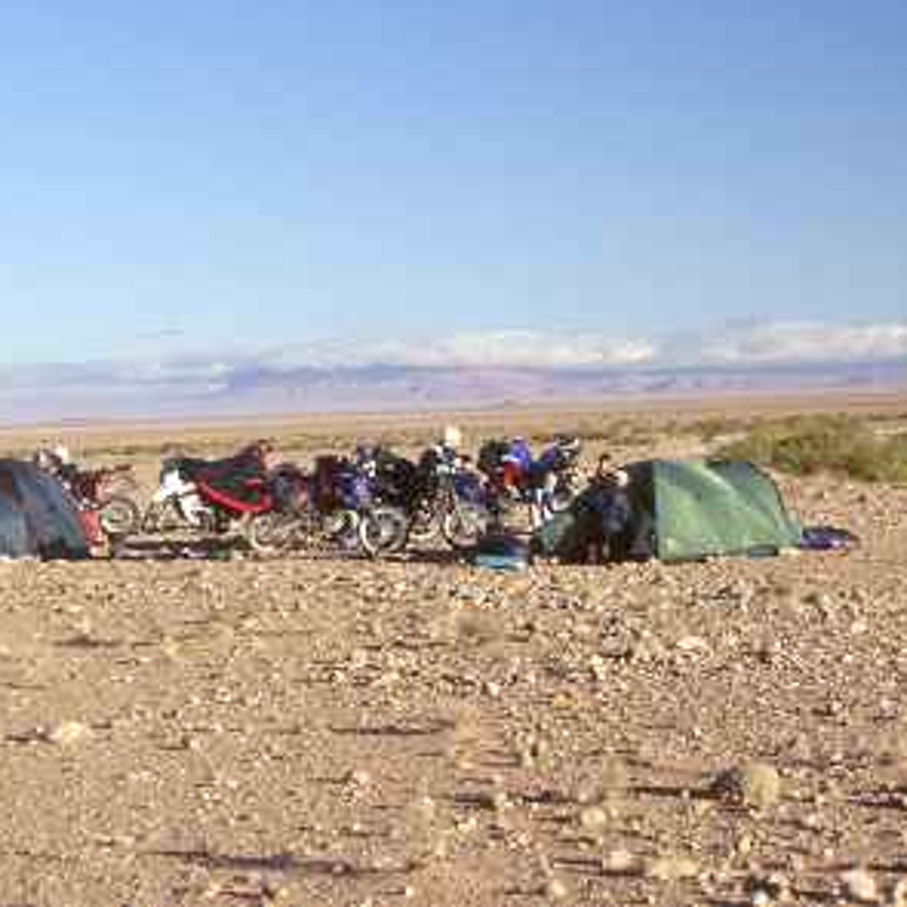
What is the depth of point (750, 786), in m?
8.44
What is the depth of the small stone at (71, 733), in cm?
1043.0
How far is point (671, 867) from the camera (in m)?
7.35
